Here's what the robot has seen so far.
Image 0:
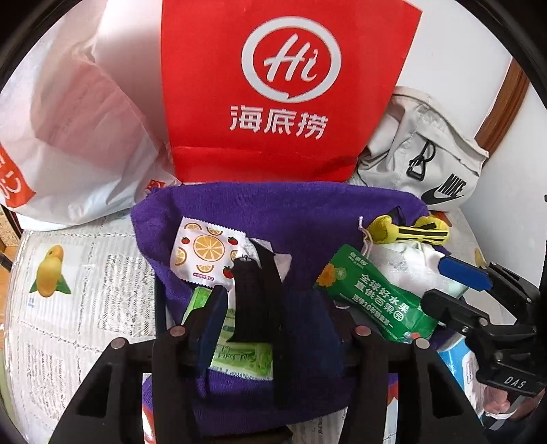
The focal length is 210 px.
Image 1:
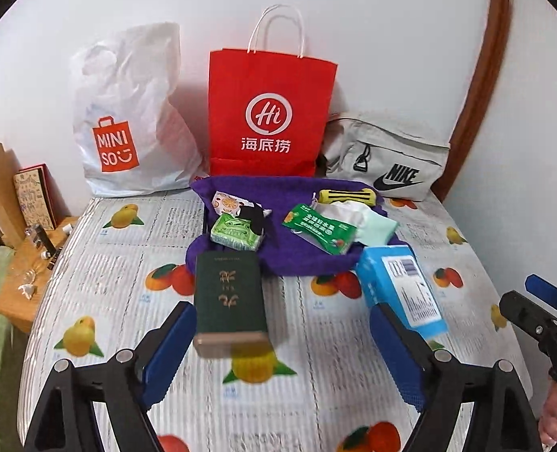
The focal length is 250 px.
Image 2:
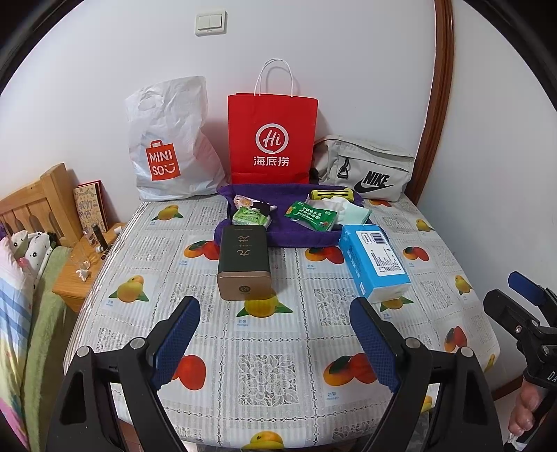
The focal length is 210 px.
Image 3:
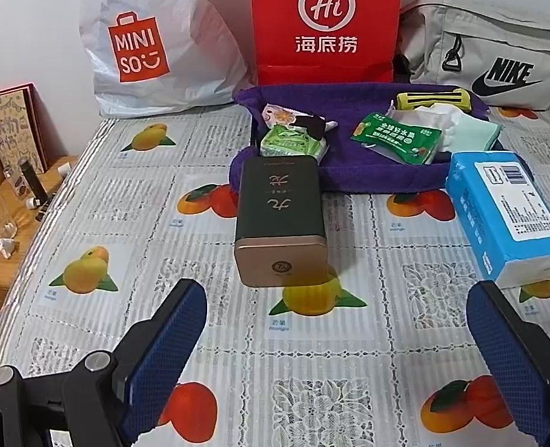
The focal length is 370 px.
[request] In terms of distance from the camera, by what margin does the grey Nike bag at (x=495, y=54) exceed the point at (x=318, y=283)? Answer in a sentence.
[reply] The depth gap between the point at (x=318, y=283) and the farther grey Nike bag at (x=495, y=54) is 132 millimetres.
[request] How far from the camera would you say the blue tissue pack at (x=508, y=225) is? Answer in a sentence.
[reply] Seen from the camera, the blue tissue pack at (x=508, y=225) lies at a depth of 305 millimetres.
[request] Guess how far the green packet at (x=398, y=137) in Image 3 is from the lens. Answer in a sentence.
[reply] The green packet at (x=398, y=137) in Image 3 lies at roughly 446 millimetres from the camera.
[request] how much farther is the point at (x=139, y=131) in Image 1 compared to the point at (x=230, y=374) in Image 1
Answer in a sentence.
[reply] The point at (x=139, y=131) in Image 1 is more remote from the camera than the point at (x=230, y=374) in Image 1 by 84 millimetres.
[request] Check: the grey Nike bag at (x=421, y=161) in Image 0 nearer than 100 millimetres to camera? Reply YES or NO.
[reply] NO
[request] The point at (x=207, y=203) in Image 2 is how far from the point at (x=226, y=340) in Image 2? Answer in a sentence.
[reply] In the real scene, the point at (x=226, y=340) in Image 2 and the point at (x=207, y=203) in Image 2 are separated by 368 millimetres, point to point.
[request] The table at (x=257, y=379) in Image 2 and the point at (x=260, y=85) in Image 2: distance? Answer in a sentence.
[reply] In the real scene, the table at (x=257, y=379) in Image 2 and the point at (x=260, y=85) in Image 2 are separated by 696 millimetres, point to point.
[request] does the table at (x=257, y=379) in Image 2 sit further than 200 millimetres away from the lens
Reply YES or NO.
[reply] YES
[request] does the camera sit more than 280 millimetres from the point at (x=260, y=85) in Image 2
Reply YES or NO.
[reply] YES
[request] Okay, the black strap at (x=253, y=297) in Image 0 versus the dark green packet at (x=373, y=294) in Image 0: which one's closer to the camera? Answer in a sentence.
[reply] Checking the black strap at (x=253, y=297) in Image 0 against the dark green packet at (x=373, y=294) in Image 0, the one with less depth is the black strap.
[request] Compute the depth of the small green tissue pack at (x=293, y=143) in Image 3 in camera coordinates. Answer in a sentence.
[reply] The small green tissue pack at (x=293, y=143) in Image 3 is at a depth of 446 millimetres.
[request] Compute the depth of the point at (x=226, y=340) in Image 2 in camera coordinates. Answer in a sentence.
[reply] Looking through the camera, the point at (x=226, y=340) in Image 2 is about 284 millimetres away.
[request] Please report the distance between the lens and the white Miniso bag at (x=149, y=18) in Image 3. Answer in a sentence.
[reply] The range from the camera to the white Miniso bag at (x=149, y=18) in Image 3 is 424 millimetres.
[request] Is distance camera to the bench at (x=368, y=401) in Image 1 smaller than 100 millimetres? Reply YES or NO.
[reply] NO
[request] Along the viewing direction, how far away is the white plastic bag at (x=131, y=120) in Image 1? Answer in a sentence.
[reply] The estimated depth of the white plastic bag at (x=131, y=120) in Image 1 from the camera is 314 millimetres.
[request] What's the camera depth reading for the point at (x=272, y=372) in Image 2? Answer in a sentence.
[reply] The point at (x=272, y=372) in Image 2 is at a depth of 254 millimetres.
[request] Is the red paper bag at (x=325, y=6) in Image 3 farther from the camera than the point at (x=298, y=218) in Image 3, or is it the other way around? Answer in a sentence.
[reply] Of the red paper bag at (x=325, y=6) in Image 3 and the point at (x=298, y=218) in Image 3, the one with the larger depth is the red paper bag at (x=325, y=6) in Image 3.
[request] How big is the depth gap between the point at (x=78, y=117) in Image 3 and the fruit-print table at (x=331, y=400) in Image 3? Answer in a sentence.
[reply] Subtracting the depth of the fruit-print table at (x=331, y=400) in Image 3 from that of the point at (x=78, y=117) in Image 3 gives 485 millimetres.
